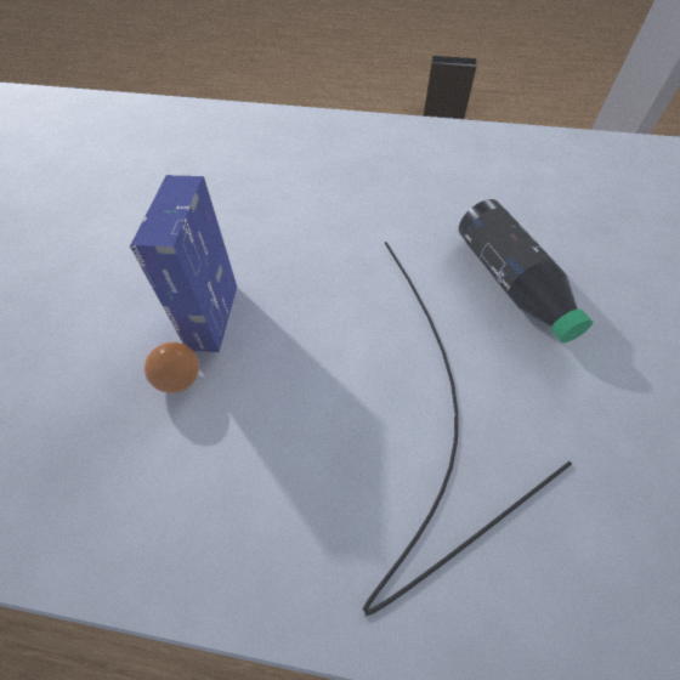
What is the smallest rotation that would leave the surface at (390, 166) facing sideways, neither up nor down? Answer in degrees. 90°.
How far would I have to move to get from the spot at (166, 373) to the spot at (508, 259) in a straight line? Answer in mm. 317 millimeters.
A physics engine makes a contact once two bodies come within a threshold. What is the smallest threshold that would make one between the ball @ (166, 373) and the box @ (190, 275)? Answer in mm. 9 millimeters.
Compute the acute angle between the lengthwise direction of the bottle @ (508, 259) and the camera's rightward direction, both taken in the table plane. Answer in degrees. 70°.
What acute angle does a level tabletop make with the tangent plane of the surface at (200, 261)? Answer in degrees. 90°.
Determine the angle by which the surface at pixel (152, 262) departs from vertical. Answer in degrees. 0°.
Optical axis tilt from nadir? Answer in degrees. 35°.
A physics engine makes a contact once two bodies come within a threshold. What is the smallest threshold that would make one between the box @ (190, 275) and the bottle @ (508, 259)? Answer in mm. 240 millimeters.
